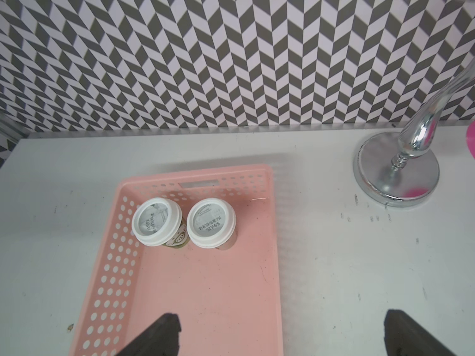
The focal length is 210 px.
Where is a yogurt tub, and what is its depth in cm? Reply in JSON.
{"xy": [211, 217], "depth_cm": 31.4}
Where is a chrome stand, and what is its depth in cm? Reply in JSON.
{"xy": [396, 171], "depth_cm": 39.0}
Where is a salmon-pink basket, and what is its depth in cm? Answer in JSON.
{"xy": [219, 287], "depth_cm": 34.1}
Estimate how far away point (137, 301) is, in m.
0.342
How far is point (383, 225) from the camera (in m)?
0.374
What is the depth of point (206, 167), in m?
0.447
